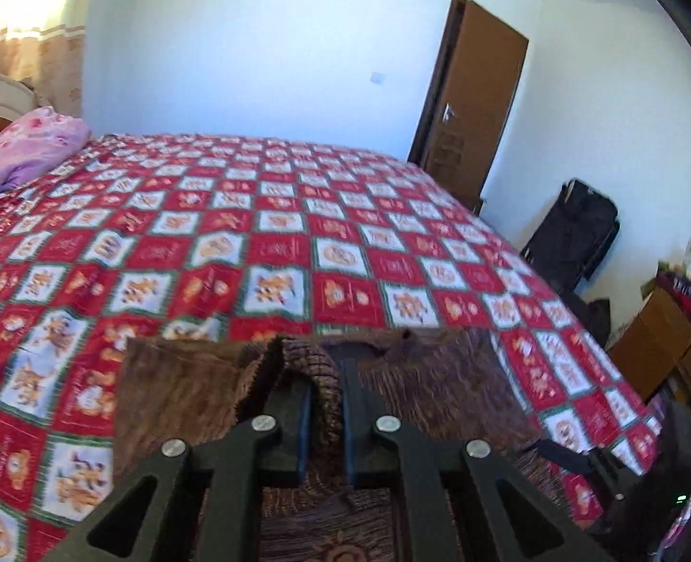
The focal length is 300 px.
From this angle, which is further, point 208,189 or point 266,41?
point 266,41

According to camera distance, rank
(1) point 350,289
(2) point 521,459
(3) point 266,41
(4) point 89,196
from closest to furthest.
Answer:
1. (2) point 521,459
2. (1) point 350,289
3. (4) point 89,196
4. (3) point 266,41

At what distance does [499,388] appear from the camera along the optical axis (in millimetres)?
302

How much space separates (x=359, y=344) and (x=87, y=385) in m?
0.294

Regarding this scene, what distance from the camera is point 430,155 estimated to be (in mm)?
2108

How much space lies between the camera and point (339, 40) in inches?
62.12

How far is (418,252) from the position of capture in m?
0.552

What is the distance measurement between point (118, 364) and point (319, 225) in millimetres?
392

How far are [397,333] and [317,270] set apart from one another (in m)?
0.148

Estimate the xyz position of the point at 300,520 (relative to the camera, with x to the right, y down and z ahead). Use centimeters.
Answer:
(-2.9, 17.1, 15.7)

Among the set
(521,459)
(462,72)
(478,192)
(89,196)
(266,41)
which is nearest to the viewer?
(521,459)

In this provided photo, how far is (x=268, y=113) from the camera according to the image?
1.796 m

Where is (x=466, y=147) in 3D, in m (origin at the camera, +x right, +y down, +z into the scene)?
(1.030, -1.126, 2.145)

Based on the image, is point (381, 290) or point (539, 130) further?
point (539, 130)

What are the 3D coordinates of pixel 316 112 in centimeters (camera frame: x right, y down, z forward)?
(-19.4, -122.6, 187.8)

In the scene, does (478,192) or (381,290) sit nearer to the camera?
(381,290)

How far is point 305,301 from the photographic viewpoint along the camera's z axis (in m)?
0.360

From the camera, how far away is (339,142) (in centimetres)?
206.3

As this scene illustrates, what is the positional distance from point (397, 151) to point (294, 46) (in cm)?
116.9

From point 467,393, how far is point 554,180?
233.3 centimetres

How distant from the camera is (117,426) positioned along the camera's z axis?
0.169m

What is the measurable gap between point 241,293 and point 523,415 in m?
0.375

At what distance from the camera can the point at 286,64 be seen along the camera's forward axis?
160.9 cm
